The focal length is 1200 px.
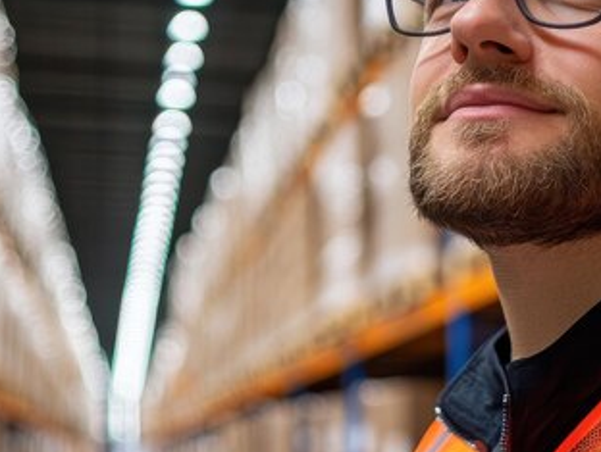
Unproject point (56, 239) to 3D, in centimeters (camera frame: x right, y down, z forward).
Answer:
(-480, 25, 2423)

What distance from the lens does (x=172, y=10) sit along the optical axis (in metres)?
13.3

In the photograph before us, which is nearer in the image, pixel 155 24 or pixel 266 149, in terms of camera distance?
pixel 266 149

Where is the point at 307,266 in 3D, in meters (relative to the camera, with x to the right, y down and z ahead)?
(0.04, 0.23, 6.81)

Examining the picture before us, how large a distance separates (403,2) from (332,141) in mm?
1689

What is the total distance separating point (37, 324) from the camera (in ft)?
52.9

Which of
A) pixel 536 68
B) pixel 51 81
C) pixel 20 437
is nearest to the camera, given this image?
pixel 536 68

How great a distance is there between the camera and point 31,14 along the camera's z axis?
1368cm

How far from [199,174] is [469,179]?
19.8 m

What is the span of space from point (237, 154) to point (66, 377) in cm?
1451

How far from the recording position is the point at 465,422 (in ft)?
5.01

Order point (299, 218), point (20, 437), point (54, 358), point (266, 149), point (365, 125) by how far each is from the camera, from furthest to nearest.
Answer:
point (54, 358)
point (20, 437)
point (266, 149)
point (299, 218)
point (365, 125)

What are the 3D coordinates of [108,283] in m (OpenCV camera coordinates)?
(-5.39, 1.61, 34.59)

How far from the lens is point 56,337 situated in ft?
70.0

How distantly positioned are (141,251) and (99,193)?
5.97 metres

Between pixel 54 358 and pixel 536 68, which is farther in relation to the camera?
pixel 54 358

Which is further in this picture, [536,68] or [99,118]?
[99,118]

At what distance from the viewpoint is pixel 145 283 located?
33.5 meters

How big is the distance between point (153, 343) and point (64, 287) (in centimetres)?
1587

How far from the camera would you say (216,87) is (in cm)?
1615

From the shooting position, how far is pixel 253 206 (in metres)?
9.46

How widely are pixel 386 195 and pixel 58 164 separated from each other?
16865mm

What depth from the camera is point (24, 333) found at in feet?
43.3
